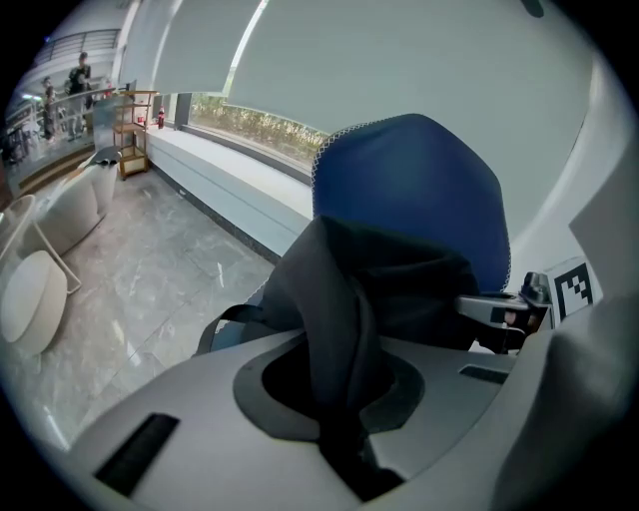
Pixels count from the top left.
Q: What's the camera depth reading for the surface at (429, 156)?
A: 21.6 centimeters
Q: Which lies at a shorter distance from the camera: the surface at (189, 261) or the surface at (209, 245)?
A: The surface at (189, 261)
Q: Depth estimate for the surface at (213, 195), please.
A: 72.6 centimeters
